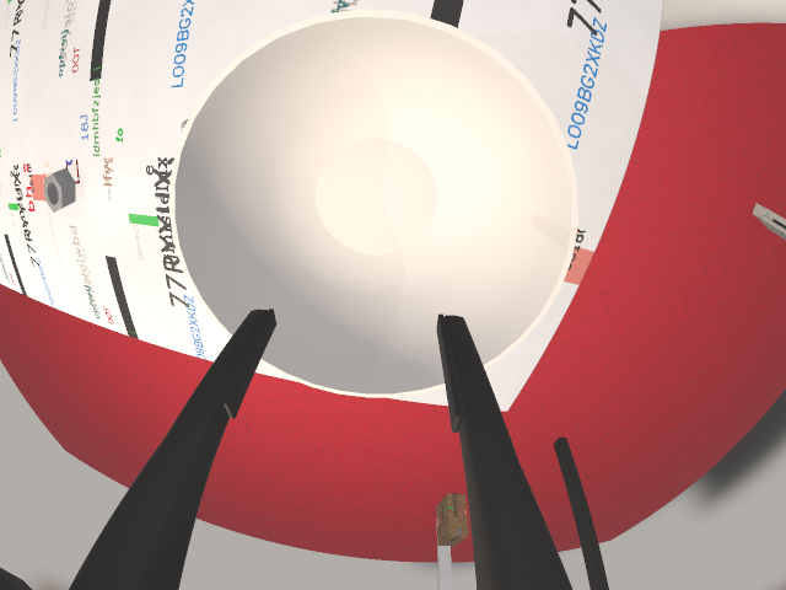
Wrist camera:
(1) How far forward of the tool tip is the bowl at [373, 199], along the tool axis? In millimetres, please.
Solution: 106
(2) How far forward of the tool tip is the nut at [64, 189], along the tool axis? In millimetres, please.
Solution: 104
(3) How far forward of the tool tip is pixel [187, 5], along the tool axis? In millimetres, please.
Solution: 113
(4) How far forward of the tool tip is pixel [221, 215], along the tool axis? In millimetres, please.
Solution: 71
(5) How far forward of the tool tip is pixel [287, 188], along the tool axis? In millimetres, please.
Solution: 102
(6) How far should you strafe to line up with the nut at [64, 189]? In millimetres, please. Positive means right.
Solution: -258
